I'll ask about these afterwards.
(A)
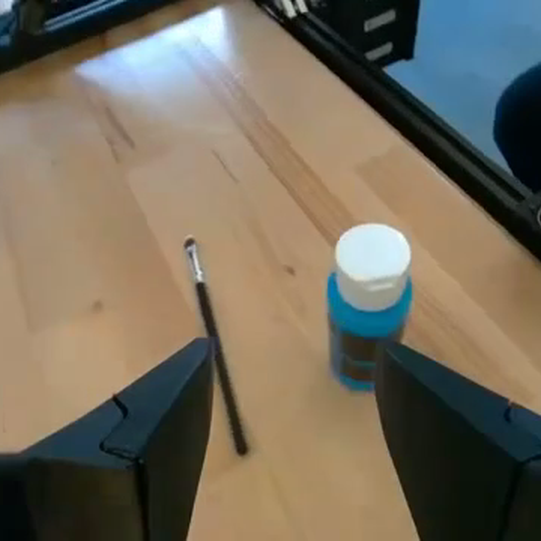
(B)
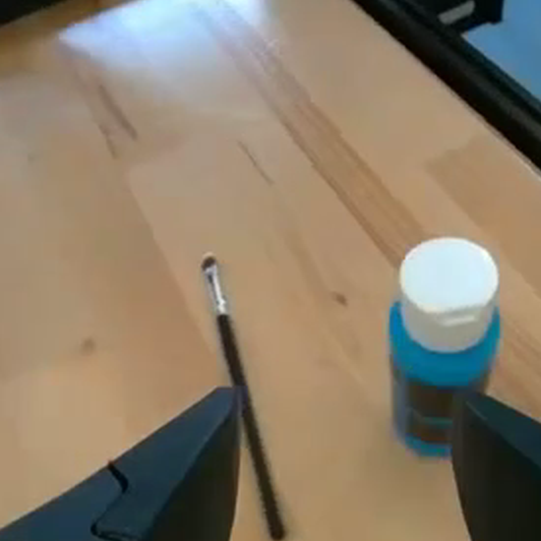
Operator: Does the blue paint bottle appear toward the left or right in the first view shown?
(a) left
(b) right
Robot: (b)
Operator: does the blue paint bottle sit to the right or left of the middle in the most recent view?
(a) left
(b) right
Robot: (b)
